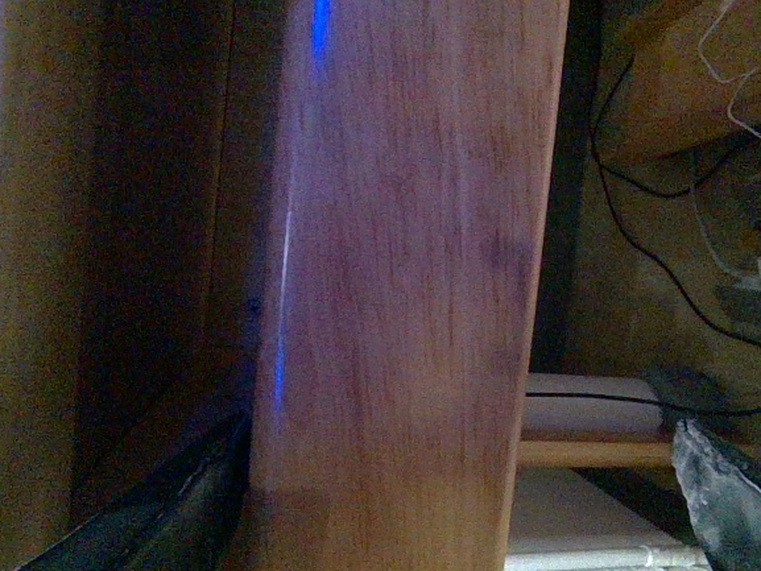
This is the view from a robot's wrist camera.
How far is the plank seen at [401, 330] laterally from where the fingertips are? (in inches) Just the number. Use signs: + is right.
-0.4

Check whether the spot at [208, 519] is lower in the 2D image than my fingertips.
yes

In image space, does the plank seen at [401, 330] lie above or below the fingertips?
above

